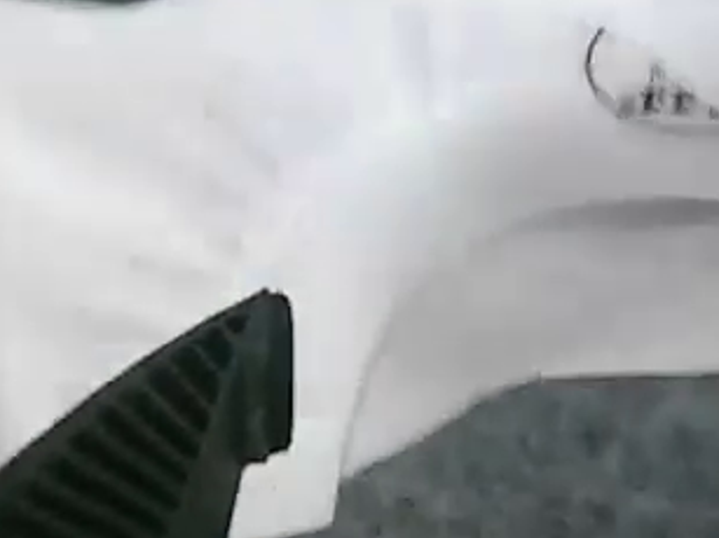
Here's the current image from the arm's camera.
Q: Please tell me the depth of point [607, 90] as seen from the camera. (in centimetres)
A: 17.2
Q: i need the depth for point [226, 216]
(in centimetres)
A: 18.1
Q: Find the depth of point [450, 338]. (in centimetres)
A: 19.4
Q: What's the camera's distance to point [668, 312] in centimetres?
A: 19.5
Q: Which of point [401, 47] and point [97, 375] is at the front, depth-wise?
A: point [401, 47]
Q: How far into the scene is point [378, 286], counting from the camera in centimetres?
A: 18.6
